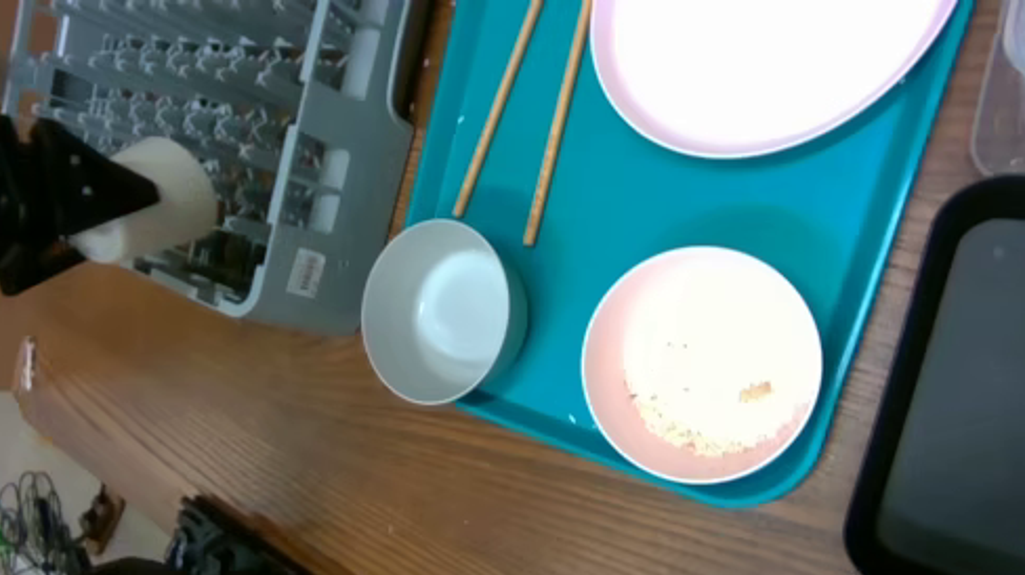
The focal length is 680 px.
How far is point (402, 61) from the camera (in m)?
0.495
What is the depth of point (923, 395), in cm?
32.5
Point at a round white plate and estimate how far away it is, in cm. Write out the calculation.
Location: (738, 76)
Endpoints: (601, 78), (900, 78)
Apparent size = 900 - 601 = 299 px
True size: about 15.4 cm
Depth = focal length * true size / apparent size = 680 * 15.4 / 299 = 35.0 cm
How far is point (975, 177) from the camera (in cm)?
31.6
